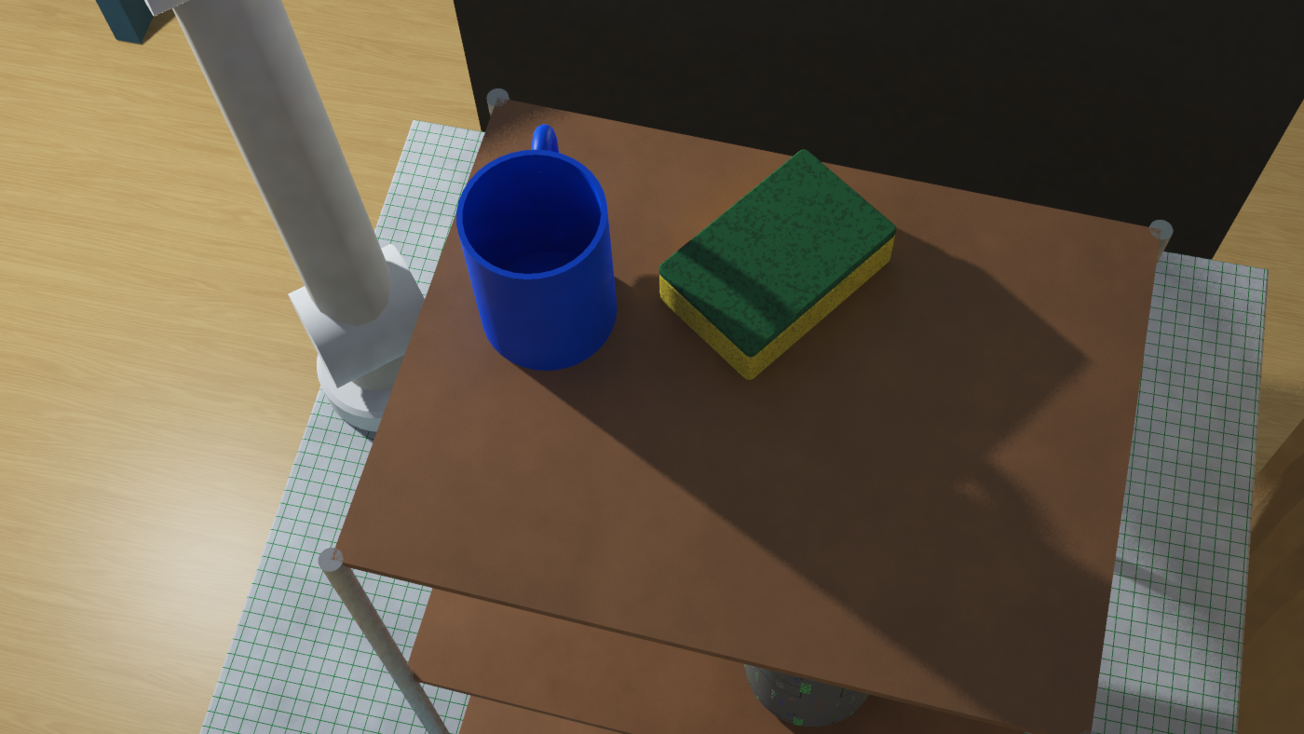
Say the depth of the mug at (x=534, y=236). In m, please. No need to be exact.
Answer:
About 0.9 m
Compute the depth of the spot at (x=410, y=234) in camera coordinates. In m, please. No need to be exact.
Answer:
About 1.4 m
How far away from the viewer does the sponge at (x=776, y=263) sit? In m, please. No need to be exact.
Answer:
About 0.8 m
What is the depth value of the spot at (x=1175, y=349)? In m, please. No need to be exact.
Answer:
About 1.3 m
Work out how far the spot at (x=727, y=148) is from the camera's viewpoint. In m, please. No need to be exact.
Answer:
About 0.9 m
dist the mug at (x=534, y=236) to the spot at (x=1175, y=349)? In m, please. No need to be exact.
Answer:
About 0.7 m
Which one's nearer, the spot at (x=246, y=621) or the spot at (x=576, y=11)?
Answer:
The spot at (x=246, y=621)
I need to know: is the spot at (x=357, y=418) nearer the camera than the spot at (x=310, y=379) is? Yes or no?
Answer:
Yes
